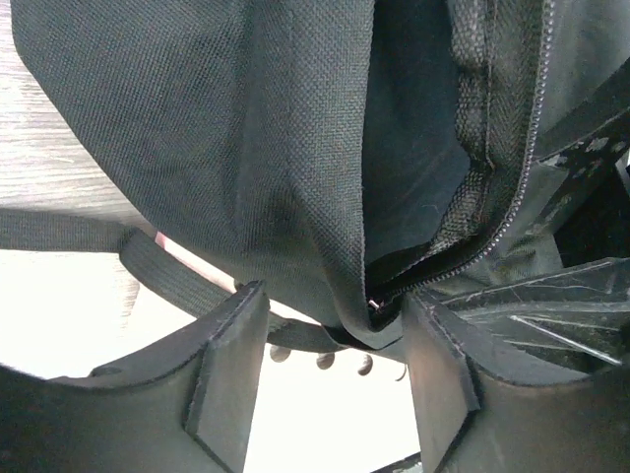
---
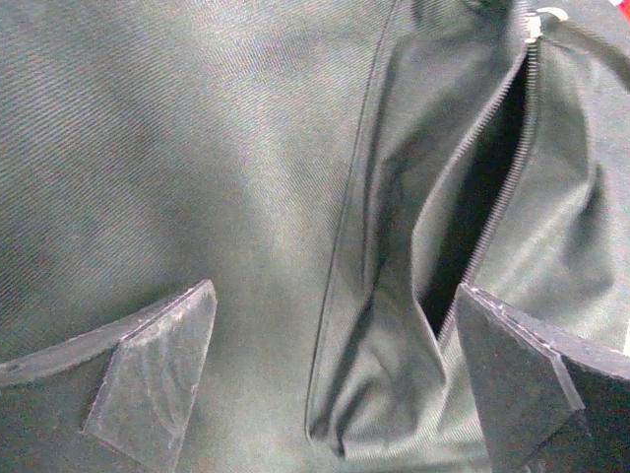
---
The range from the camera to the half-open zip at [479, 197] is 0.201 m.
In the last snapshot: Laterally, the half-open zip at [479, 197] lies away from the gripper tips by 0.069 m to the right.
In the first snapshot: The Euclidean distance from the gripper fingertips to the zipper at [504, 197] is 0.064 m.
